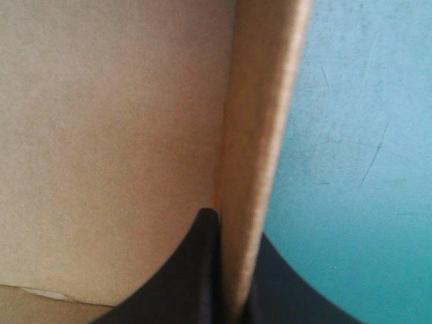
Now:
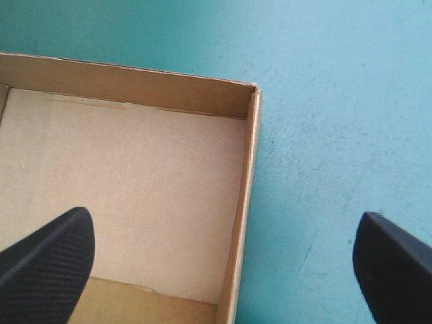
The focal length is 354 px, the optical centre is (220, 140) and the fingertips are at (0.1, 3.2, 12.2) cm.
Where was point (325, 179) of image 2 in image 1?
[405, 33]
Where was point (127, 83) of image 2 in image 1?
out of view
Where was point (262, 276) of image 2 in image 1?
[307, 194]
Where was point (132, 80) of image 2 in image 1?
out of view
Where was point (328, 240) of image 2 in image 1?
[408, 130]
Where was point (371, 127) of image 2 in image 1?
out of view
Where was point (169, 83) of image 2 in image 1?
out of view
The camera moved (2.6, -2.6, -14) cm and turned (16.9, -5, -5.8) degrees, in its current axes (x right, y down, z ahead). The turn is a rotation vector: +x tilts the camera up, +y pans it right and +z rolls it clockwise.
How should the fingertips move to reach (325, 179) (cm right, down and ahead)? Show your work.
Same point in image 1: (405, 33)
Lens distortion: small
Without the rotation = (405, 33) rotated by (-16.9, 5, 5.8) degrees = (443, 159)
Disparity in x = 443 - 325 = 118 px
Pixels from centre = 443 - 220 = 223 px
Depth = (focal length * move right - pixels from centre * move ahead) / disparity = (354 * 2.6 - 223 * (-14)) / 118 = (920.4 - (-3122)) / 118 = 4042.4 / 118 = 34.3 cm
Right of the camera ≈ 10.0 cm
Down from the camera ≈ 3.7 cm
Offset = (right, down, depth) - fingertips = (10.0, 3.7, 34.3) - (0.1, 3.2, 12.2) = (9.9, 0.5, 22.1) cm
Between the fingers? no
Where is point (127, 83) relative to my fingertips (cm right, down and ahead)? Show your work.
Same point in image 1: out of view, so can't triangulate
Depth by eye ≈ 30.4 cm
Right of the camera = (x - centre x) * depth / focal length = (127 - 220) * 30.4 / 354 = -8.0 cm
Down from the camera = (y - centre y) * depth / focal length = (83 - 140) * 30.4 / 354 = -4.9 cm
Offset = (right, down, depth) - fingertips = (-8.0, -4.9, 30.4) - (0.1, 3.2, 12.2) = (-8.1, -8.1, 18.2) cm
Between the fingers? no
